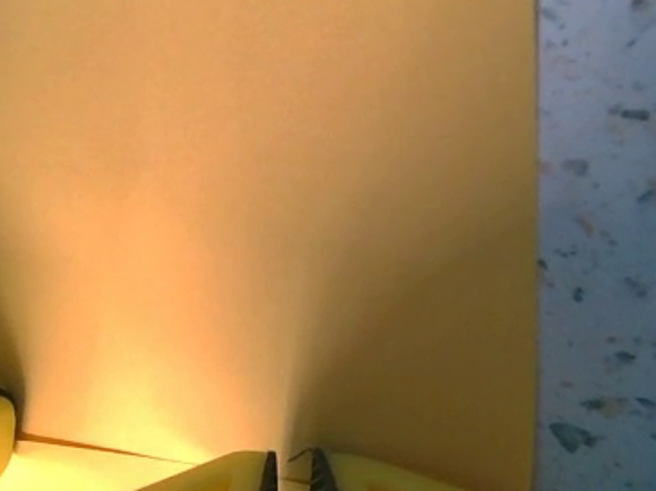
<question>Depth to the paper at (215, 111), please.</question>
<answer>Roughly 0.087 meters</answer>
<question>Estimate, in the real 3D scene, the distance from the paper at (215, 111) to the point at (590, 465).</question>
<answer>Roughly 0.059 meters</answer>
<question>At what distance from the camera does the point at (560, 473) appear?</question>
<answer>Roughly 0.079 meters</answer>
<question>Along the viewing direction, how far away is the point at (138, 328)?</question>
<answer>Roughly 0.103 meters</answer>
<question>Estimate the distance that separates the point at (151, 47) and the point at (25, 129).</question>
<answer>Roughly 0.028 meters</answer>
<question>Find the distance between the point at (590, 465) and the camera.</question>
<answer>Roughly 0.077 meters</answer>
